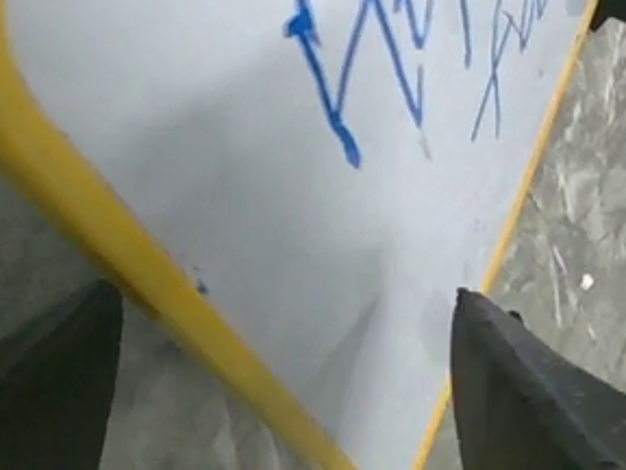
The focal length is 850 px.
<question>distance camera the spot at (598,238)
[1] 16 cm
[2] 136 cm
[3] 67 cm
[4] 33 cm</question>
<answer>4</answer>
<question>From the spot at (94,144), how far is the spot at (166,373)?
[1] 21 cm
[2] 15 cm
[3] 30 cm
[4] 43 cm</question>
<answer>2</answer>
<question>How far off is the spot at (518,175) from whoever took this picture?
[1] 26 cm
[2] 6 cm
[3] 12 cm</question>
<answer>1</answer>
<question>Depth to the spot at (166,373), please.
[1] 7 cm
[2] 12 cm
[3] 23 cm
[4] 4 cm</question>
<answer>3</answer>
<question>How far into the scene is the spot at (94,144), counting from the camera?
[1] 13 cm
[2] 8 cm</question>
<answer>2</answer>
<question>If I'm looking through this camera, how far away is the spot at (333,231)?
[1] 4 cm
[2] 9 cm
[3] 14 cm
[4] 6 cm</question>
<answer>3</answer>
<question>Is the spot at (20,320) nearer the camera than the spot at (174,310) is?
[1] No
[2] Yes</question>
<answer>1</answer>
